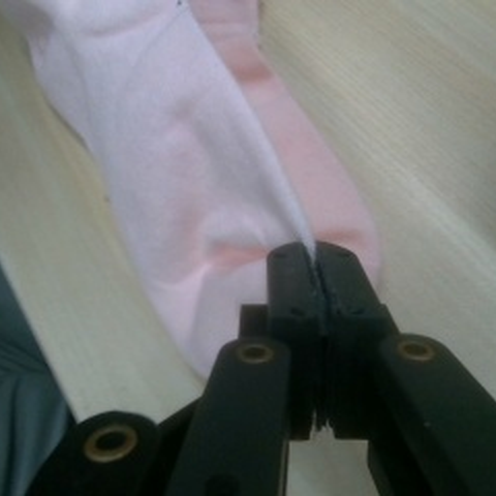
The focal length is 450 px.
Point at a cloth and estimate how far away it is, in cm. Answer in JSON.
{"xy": [228, 184], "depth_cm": 13.0}
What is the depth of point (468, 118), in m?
0.151
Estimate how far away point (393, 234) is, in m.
0.148
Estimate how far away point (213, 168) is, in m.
0.132
